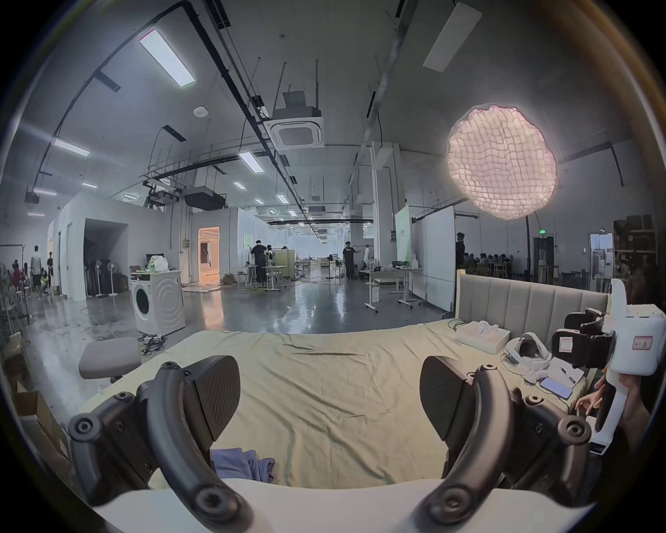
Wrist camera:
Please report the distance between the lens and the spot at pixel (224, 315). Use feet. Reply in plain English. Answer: I'd estimate 10.8 ft.
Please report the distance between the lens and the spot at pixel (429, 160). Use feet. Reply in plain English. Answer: I'd estimate 21.7 ft.
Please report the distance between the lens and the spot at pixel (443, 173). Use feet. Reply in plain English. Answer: I'd estimate 22.1 ft.
